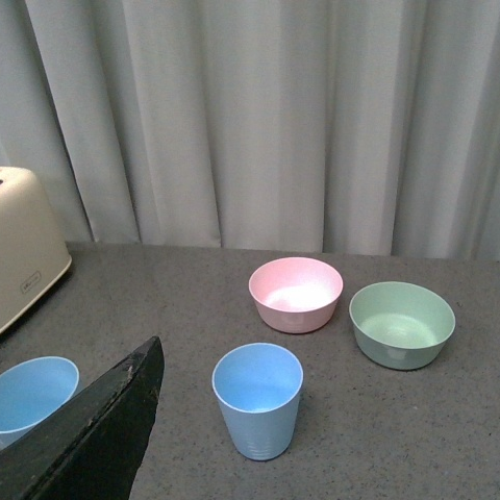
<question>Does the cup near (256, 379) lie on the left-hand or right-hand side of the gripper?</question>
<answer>Left.</answer>
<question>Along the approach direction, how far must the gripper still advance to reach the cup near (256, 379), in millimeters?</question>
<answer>Roughly 209 mm.</answer>
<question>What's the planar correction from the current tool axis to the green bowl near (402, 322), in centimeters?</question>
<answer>13.2 cm to the right, 26.7 cm down.</answer>
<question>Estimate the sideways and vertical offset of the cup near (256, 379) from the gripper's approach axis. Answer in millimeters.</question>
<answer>42 mm to the left, 234 mm down.</answer>
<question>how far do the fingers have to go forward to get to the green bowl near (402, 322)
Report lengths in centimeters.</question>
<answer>Roughly 33.7 cm.</answer>
